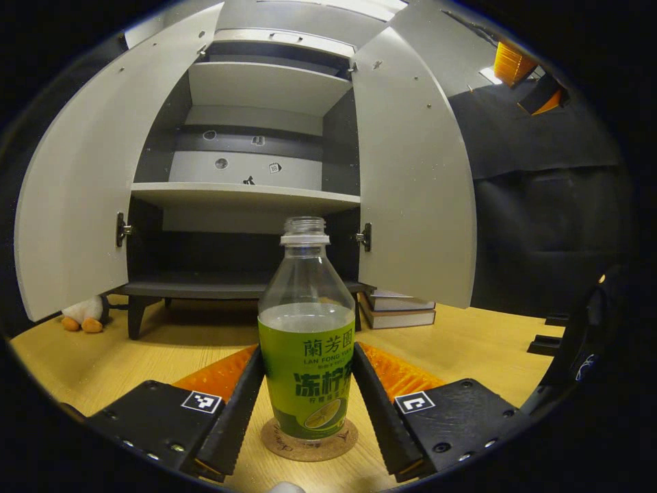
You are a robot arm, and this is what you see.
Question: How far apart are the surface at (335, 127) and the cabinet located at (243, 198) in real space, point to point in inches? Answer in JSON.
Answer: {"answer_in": 16.7}

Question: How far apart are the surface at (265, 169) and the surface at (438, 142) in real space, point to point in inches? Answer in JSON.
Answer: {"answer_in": 20.3}

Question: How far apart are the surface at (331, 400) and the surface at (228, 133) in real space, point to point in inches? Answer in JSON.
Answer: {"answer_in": 29.4}

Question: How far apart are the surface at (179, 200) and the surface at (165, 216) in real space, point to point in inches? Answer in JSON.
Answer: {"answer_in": 6.2}

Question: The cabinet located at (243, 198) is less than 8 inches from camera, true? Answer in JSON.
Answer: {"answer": false}

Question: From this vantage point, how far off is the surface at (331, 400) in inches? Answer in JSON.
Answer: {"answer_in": 4.2}

